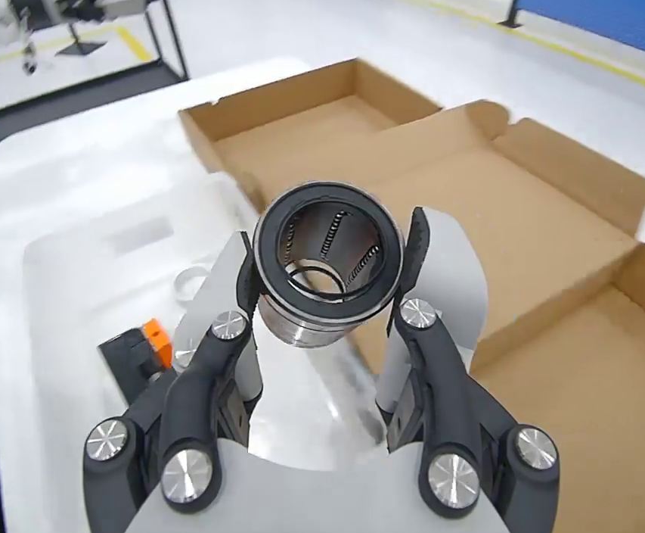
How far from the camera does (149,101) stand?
26.01 inches

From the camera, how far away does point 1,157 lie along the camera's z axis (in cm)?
58.7

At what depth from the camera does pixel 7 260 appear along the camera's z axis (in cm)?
44.5

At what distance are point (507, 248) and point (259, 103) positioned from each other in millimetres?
429

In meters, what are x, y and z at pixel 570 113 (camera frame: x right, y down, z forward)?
(1.276, -0.774, 1.749)

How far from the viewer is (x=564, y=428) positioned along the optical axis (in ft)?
0.979

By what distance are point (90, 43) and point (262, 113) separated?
332.4 centimetres

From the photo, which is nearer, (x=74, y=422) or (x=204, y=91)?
(x=74, y=422)

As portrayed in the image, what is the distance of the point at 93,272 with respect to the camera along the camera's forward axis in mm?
389

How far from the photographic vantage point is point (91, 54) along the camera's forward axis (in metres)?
2.707

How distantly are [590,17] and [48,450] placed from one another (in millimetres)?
2951

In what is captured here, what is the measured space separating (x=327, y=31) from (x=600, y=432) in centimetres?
295.4

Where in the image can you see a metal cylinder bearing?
[324,273]

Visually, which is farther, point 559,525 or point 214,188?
point 214,188

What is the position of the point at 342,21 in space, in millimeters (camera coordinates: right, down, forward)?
(122, -1882, 2683)

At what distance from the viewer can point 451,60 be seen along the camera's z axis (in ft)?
7.173

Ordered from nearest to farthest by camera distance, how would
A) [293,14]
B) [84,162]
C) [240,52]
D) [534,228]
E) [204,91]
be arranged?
[534,228], [84,162], [204,91], [240,52], [293,14]

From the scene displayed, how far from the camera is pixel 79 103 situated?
154.2 cm
